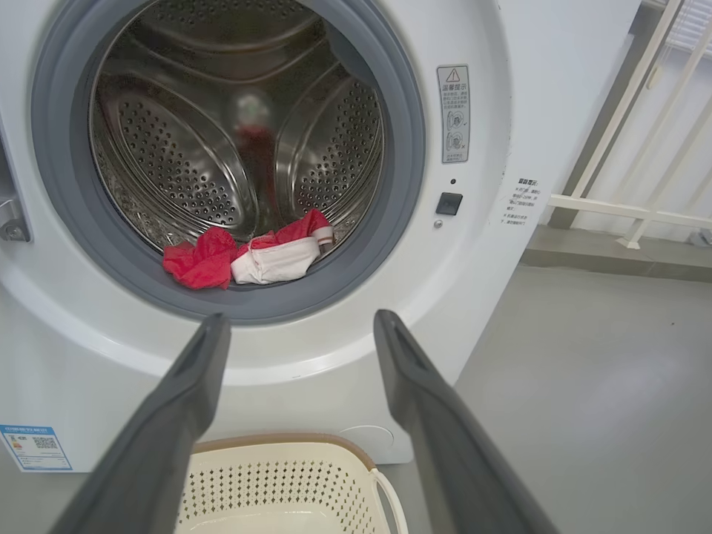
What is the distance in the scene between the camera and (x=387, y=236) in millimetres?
366

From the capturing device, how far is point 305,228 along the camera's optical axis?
1.488ft

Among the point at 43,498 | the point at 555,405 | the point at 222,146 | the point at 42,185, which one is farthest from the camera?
the point at 555,405

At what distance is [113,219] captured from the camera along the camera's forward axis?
329 mm

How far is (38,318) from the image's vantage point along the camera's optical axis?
30.5 cm

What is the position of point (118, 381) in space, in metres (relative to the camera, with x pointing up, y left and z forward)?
(-0.128, 0.263, 0.370)

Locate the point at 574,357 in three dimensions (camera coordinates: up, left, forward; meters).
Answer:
(-0.227, -0.543, 0.962)

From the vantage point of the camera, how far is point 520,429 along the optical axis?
73.7cm

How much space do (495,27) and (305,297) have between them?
292mm

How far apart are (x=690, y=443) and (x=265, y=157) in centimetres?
103.2

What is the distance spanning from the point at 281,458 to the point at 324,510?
117 mm

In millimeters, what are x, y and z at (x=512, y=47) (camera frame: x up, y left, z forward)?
(167, -119, 278)

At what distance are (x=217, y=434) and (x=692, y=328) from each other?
1408 mm

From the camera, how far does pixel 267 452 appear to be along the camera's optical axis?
1.498 feet

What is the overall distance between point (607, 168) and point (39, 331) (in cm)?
176.2

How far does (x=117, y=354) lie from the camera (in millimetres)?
358

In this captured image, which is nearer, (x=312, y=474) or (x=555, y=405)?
(x=312, y=474)

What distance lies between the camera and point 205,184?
642 millimetres

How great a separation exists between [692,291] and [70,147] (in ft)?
6.10

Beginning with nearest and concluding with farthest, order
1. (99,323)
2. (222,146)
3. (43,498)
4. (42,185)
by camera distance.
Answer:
(42,185) < (99,323) < (43,498) < (222,146)

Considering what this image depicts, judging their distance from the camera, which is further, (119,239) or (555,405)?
(555,405)

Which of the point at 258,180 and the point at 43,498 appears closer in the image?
the point at 43,498

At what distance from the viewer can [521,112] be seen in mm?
309
